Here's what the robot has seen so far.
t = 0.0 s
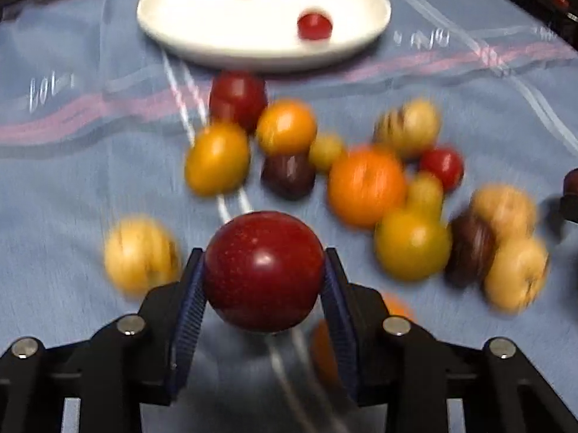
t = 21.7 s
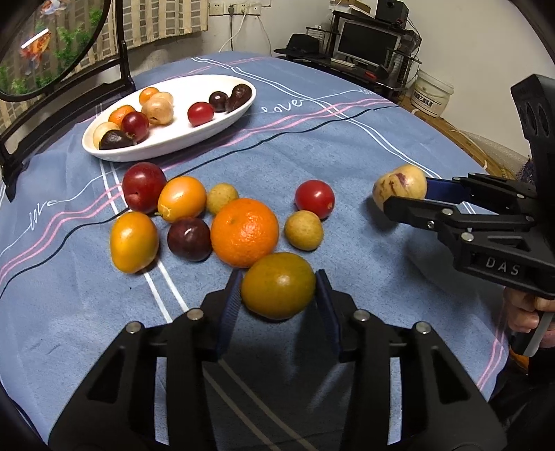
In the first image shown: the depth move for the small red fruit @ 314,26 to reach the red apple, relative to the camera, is closer
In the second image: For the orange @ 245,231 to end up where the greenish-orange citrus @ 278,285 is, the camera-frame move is 1.9 cm right, 2.5 cm down and 2.1 cm back.
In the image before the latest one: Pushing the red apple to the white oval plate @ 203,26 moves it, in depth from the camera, farther
